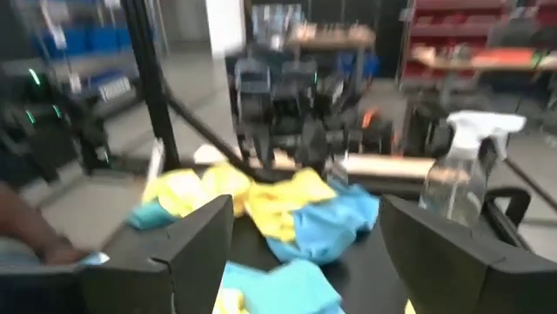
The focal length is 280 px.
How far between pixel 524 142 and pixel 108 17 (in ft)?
14.734

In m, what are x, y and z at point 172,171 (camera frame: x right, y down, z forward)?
(-0.269, 0.033, 0.711)

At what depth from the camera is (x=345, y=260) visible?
484 mm

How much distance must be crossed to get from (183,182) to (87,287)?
56.4cm

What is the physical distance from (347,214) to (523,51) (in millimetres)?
3317

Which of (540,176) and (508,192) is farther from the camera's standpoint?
(540,176)

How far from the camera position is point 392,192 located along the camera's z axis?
0.637m

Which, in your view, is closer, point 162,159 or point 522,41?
point 162,159

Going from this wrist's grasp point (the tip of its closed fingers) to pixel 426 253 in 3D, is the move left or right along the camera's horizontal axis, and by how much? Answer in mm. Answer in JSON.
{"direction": "right", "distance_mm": 30}

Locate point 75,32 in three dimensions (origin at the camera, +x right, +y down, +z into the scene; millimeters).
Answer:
(-2014, -1235, 2753)

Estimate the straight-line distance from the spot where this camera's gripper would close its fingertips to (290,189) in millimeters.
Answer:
456

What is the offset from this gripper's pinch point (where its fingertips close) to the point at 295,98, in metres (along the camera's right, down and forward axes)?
(0.014, -0.112, 0.338)

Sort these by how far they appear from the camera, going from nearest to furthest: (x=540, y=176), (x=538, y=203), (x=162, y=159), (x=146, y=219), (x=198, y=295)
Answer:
(x=198, y=295)
(x=146, y=219)
(x=162, y=159)
(x=538, y=203)
(x=540, y=176)

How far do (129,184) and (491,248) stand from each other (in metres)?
0.844

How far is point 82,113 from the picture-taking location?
697 millimetres

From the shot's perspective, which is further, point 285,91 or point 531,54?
point 531,54

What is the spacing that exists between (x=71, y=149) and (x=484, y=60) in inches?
121.10

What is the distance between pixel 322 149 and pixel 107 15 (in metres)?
3.525

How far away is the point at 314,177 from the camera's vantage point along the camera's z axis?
23.57 inches

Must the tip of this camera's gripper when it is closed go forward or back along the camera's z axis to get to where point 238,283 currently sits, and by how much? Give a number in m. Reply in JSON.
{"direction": "forward", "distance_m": 0.323}

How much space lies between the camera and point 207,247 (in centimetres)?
8.1

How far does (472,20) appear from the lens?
10.976ft

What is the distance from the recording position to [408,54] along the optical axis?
3.735 metres

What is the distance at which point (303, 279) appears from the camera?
374 millimetres

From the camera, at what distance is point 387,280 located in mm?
446

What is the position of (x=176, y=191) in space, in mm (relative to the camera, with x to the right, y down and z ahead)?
(-206, 66, 562)

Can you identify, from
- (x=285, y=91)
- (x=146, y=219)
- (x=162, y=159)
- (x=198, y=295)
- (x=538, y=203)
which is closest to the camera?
(x=198, y=295)
